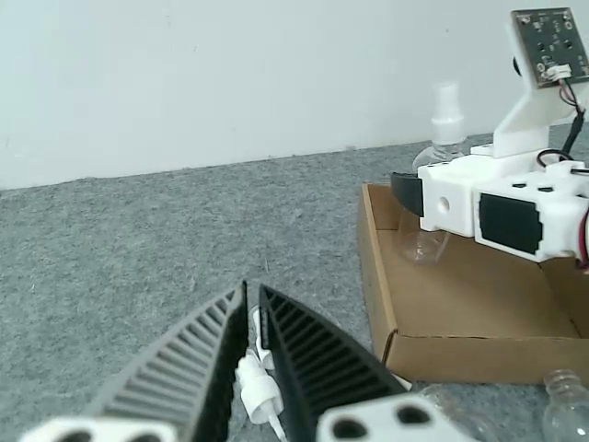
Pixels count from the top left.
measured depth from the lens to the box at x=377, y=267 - 28 centimeters
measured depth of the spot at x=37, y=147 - 43 centimeters
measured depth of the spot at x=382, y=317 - 26 centimeters
